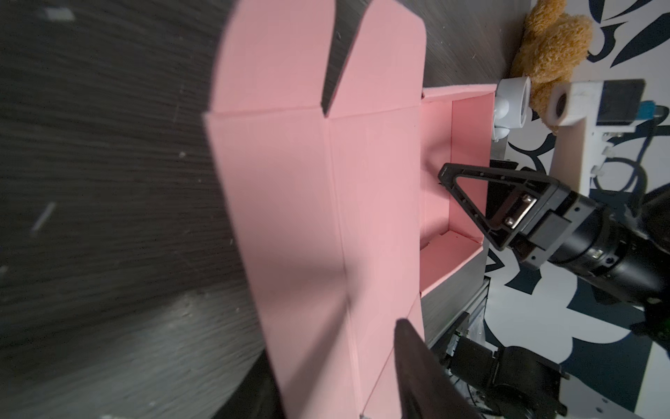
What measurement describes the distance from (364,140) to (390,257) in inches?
2.43

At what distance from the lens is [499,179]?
0.643 feet

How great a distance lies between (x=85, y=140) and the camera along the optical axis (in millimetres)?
77

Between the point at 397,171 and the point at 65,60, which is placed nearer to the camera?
the point at 65,60

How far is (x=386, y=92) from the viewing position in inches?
3.77

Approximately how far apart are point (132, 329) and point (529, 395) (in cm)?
44.6

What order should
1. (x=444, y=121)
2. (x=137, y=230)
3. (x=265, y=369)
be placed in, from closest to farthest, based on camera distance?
(x=265, y=369), (x=137, y=230), (x=444, y=121)

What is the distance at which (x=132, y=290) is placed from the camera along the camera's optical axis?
3.61 inches

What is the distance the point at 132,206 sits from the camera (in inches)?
3.45

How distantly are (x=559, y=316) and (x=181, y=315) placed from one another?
0.778 metres

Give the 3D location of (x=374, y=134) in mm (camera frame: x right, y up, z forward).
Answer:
(12, 24, 94)

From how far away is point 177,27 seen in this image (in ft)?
0.293

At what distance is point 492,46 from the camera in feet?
1.244

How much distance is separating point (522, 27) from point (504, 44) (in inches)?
6.39

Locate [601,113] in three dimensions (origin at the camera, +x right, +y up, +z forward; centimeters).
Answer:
(20.0, 6.2, 18.1)

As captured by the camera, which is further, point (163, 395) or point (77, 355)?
point (163, 395)

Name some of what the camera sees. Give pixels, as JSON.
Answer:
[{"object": "pink sheet", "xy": [326, 217]}]

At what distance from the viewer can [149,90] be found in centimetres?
8.6
